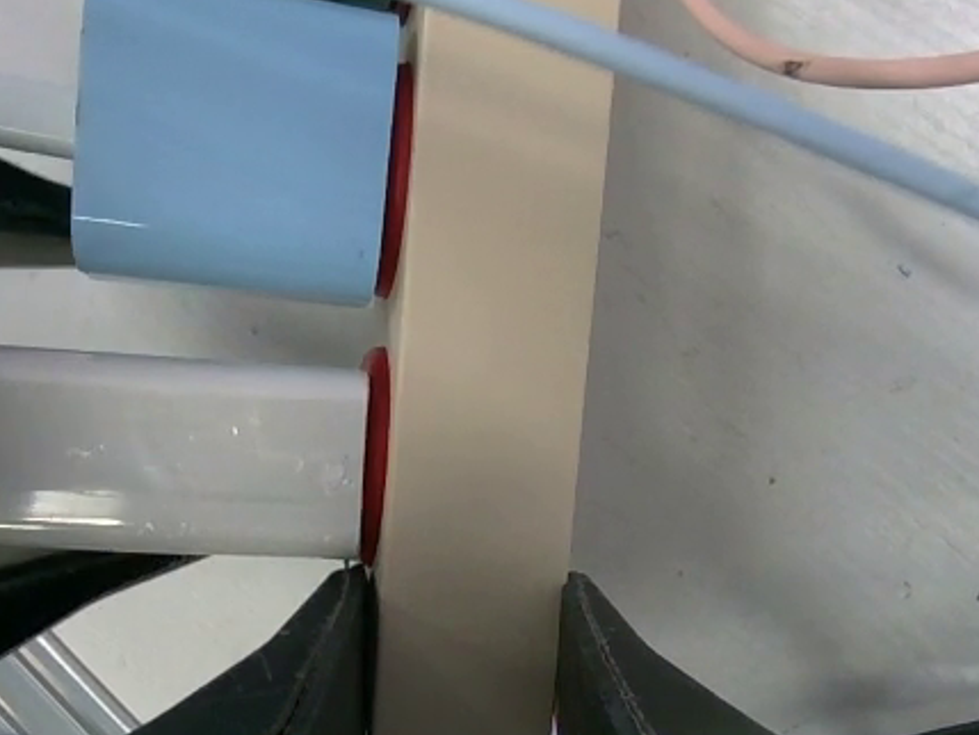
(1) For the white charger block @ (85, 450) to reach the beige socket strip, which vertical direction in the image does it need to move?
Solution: Up.
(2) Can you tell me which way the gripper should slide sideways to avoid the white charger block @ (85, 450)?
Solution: Right.
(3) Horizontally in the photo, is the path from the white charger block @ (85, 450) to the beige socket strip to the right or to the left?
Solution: Right.
